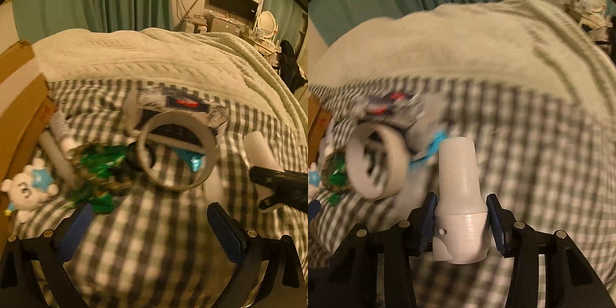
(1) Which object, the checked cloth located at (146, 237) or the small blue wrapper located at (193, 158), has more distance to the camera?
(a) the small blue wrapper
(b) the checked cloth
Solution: (a)
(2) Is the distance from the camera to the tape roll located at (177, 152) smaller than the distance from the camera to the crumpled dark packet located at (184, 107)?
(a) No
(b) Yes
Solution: (a)
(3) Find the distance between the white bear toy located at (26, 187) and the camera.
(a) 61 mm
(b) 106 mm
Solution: (b)
